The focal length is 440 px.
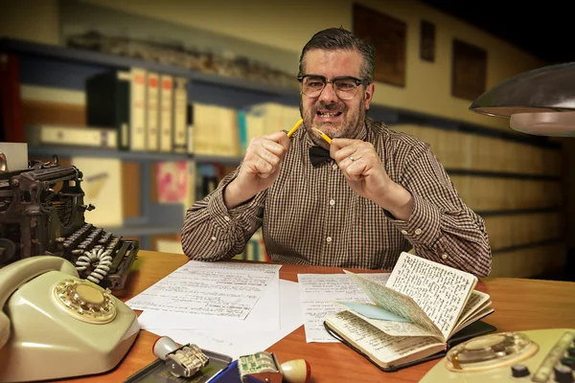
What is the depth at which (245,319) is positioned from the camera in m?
0.80

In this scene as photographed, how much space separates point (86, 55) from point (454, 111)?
11.0 feet

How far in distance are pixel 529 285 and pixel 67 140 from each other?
173cm

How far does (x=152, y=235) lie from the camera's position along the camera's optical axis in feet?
7.11

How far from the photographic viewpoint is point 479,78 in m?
4.33

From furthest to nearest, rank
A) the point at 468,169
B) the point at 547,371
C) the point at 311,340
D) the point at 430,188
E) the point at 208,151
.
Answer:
the point at 468,169 > the point at 208,151 > the point at 430,188 > the point at 311,340 > the point at 547,371

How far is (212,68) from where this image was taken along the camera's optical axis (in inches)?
96.0

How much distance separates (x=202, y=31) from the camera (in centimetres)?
250

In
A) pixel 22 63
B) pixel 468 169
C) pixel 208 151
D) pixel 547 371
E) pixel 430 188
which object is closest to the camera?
pixel 547 371

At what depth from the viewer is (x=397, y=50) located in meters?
3.49

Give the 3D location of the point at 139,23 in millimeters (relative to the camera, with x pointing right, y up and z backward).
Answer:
(-768, 873, -2275)

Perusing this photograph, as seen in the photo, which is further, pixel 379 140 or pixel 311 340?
pixel 379 140

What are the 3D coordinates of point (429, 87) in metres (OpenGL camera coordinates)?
(1.25, 0.92, -3.87)

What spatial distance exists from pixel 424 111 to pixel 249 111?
1.92 metres

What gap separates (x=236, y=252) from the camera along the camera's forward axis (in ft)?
4.54

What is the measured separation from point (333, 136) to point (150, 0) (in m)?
1.46

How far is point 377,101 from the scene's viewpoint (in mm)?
3350

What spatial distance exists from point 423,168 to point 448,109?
2.92 meters

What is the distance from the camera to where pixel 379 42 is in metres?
3.34

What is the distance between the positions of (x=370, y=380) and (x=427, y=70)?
366 centimetres

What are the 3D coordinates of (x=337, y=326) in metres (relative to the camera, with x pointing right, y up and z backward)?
(0.08, -0.23, -0.74)

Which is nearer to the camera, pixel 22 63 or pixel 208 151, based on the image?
pixel 22 63

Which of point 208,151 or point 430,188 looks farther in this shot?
point 208,151
